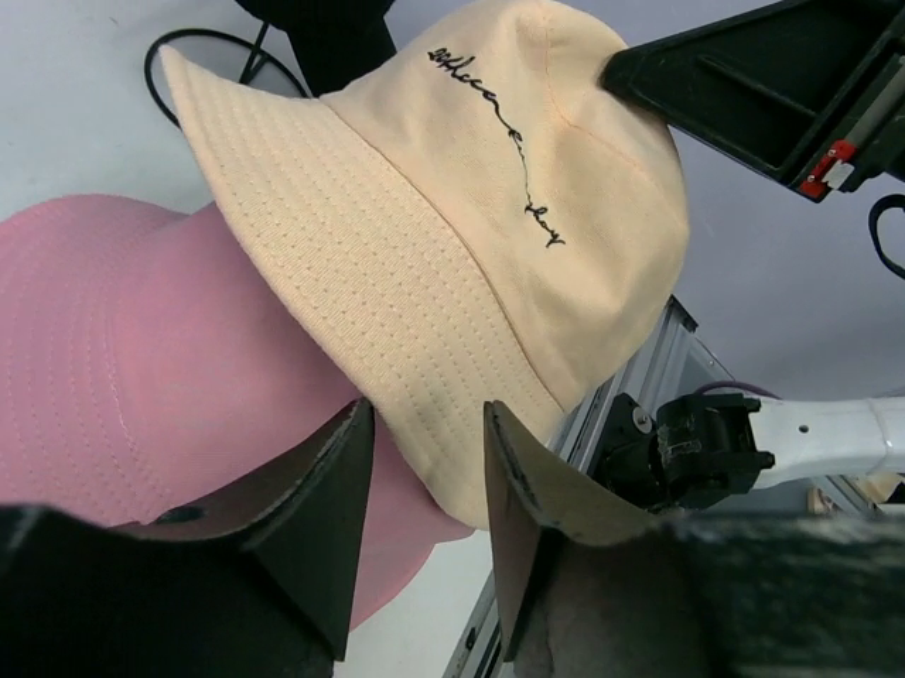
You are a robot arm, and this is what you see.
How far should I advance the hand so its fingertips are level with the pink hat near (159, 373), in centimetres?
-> 2.1 centimetres
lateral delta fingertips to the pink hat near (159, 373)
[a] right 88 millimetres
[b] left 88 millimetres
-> b
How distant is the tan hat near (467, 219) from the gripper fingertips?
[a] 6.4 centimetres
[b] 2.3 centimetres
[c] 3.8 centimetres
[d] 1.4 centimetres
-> a
